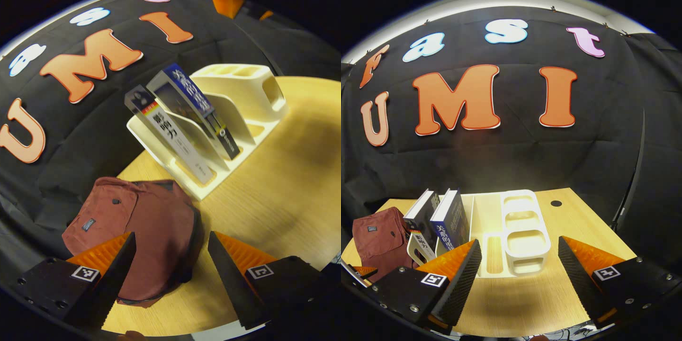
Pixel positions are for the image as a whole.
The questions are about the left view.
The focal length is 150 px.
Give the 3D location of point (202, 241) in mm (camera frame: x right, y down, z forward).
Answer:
(53, 132, 220)

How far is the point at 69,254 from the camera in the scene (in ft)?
1.783

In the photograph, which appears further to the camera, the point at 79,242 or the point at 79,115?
the point at 79,115

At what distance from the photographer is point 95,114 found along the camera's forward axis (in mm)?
529

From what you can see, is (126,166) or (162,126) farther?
(126,166)

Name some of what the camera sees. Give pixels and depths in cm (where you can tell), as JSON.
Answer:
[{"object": "wooden table", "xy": [305, 180]}, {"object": "dark red schoolbag", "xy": [144, 232], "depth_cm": 25.5}, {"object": "white bookshelf", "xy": [238, 99], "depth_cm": 31.0}]

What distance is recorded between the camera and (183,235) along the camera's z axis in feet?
0.721

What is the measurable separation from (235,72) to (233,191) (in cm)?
33.9

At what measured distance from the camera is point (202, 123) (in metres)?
0.255

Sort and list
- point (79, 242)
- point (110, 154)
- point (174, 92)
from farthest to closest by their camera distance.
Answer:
point (110, 154) → point (79, 242) → point (174, 92)

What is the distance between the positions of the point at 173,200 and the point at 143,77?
56.5 cm

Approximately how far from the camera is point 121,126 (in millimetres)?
605

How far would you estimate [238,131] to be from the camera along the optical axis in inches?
11.42

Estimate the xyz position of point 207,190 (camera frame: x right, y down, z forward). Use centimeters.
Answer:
(7.2, 4.3, 28.5)

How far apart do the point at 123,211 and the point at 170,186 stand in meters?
0.134

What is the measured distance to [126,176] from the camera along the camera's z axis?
2.050ft

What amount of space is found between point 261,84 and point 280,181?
226mm

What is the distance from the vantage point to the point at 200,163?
289mm
